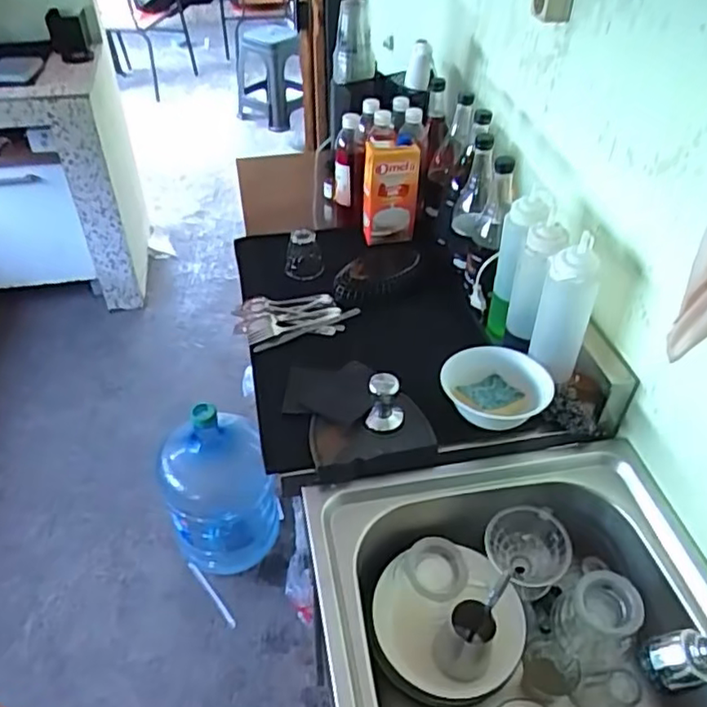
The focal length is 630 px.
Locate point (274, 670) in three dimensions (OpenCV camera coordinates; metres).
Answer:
(-0.186, 0.747, 1.491)

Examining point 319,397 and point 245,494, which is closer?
point 319,397

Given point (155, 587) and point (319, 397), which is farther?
point (155, 587)

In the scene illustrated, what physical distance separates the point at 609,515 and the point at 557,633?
7.35 inches

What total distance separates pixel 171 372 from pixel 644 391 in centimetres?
181.0

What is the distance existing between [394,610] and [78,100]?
2022 mm

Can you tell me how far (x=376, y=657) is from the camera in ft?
2.77

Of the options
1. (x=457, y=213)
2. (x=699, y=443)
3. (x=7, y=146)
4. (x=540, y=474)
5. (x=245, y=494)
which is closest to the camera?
(x=699, y=443)

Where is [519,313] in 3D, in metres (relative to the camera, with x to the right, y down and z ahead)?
(0.261, -0.063, 0.995)

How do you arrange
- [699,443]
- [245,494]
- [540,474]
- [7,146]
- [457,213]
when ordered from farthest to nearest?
[7,146]
[245,494]
[457,213]
[540,474]
[699,443]

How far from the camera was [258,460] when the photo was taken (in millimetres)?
1624

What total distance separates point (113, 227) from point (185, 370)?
0.61 metres

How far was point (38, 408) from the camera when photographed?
7.389 feet

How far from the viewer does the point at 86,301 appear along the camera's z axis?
8.819 feet

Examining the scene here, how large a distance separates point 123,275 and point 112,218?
0.23 meters

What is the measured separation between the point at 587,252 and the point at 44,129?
200.1 centimetres

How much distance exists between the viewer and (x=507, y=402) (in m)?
0.94

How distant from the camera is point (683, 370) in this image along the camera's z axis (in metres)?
0.80

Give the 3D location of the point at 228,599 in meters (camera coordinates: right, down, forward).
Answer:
(-0.321, 0.635, 1.634)

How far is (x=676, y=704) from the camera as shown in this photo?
779mm

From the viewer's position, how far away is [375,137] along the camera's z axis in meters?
1.34

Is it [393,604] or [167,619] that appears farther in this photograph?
[167,619]

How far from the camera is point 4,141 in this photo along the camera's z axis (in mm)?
2255
